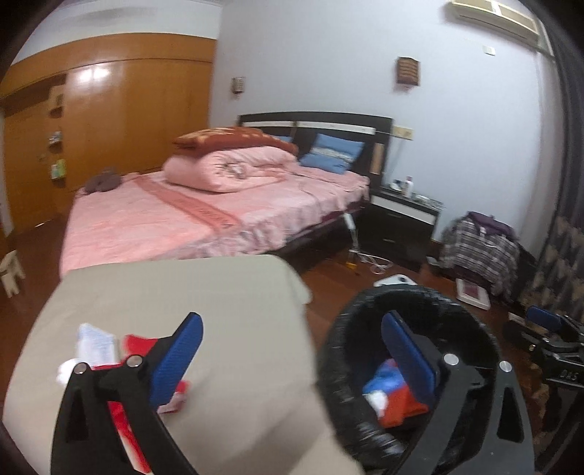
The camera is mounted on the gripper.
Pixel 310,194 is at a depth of 123 cm.
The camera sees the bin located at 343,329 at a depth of 30 cm.
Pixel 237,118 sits 252 cm from the camera.
